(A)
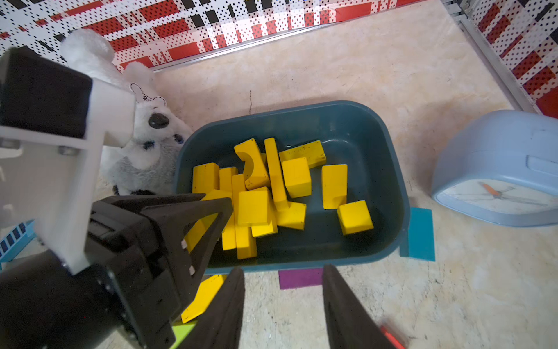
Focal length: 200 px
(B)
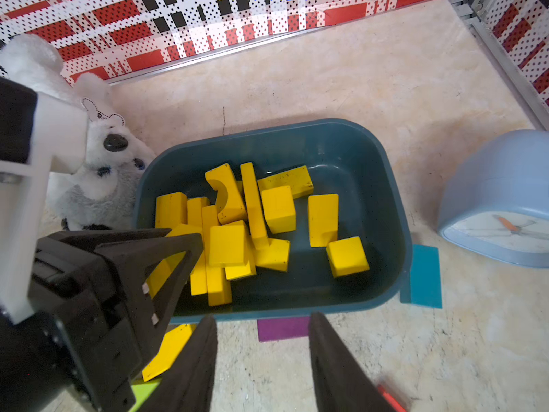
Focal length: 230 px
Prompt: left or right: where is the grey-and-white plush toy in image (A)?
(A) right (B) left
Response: B

